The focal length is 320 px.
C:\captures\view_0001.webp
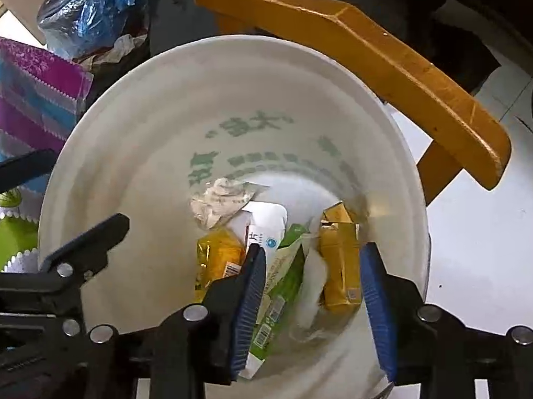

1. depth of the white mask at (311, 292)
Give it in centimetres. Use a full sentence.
The camera sees the white mask at (311, 292) at a depth of 29.8 cm.
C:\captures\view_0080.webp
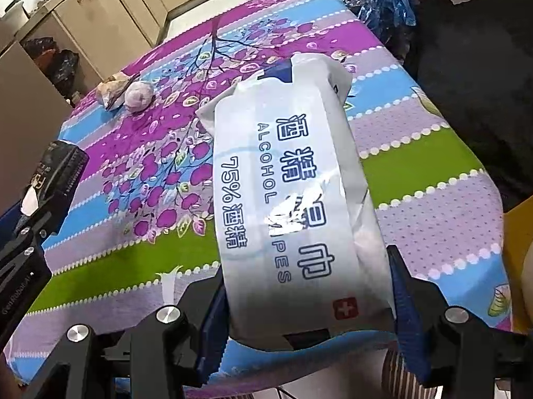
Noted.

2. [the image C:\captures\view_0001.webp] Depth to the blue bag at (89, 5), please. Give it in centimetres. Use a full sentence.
The camera sees the blue bag at (89, 5) at a depth of 65.4 cm.
